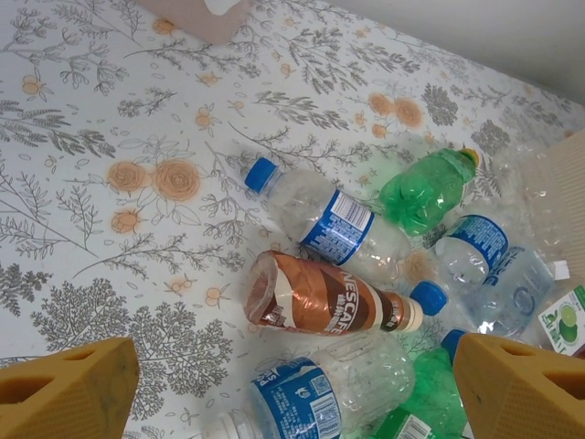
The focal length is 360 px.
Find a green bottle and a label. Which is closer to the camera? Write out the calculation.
Green bottle: at (423, 192), depth ≈ 33.0 cm
Label: at (295, 389), depth ≈ 24.6 cm
Compare the depths: 24.6 < 33.0
Closer to the camera: label
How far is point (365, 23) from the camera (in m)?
0.462
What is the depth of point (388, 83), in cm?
44.6
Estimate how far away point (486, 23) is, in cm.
51.9
